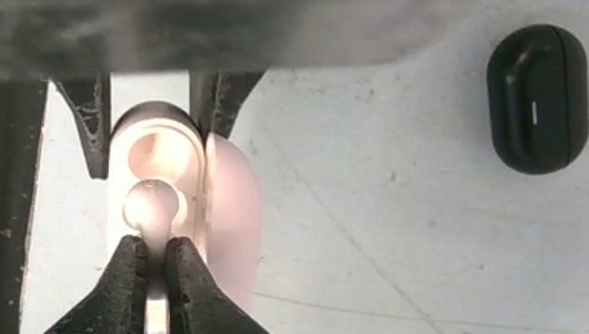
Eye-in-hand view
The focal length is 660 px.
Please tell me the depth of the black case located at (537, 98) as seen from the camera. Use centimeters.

~30.4 centimeters.

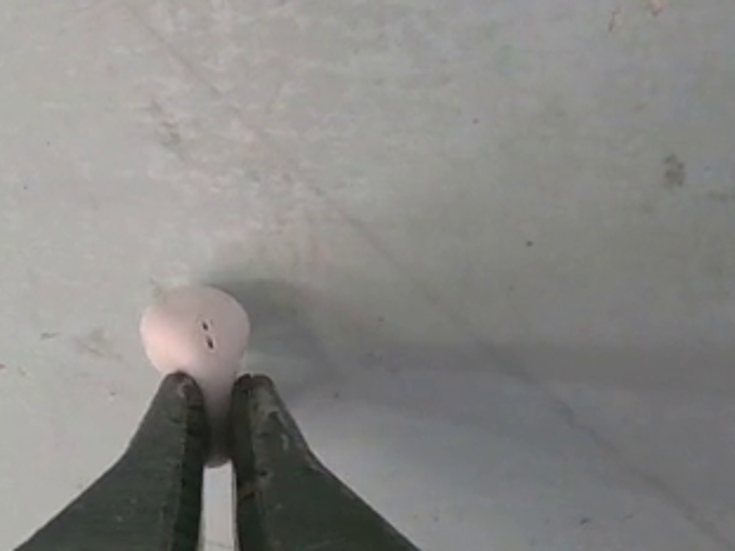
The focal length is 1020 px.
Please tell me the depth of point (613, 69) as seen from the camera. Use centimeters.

~12.8 centimeters.

